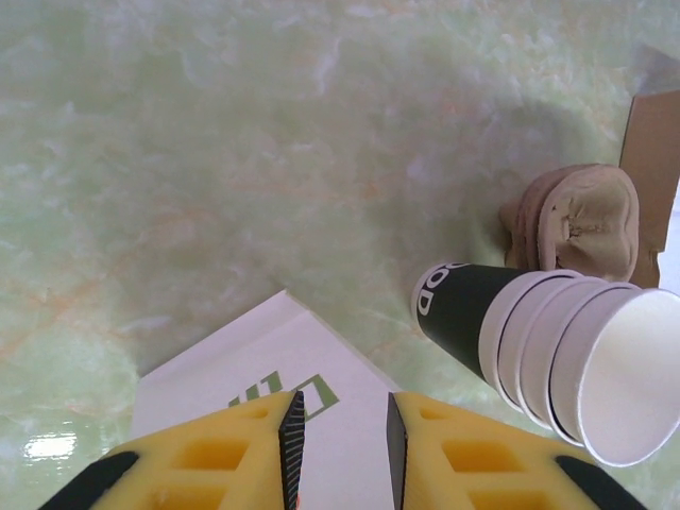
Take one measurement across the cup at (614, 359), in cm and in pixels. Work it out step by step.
Actual span ≈ 8.4 cm
Opposite edges: (614, 292), (614, 465)
Span in pixels = 465 − 292 = 173 px
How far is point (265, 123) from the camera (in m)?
0.272
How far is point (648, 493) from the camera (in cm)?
50.2
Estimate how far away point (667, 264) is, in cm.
41.3
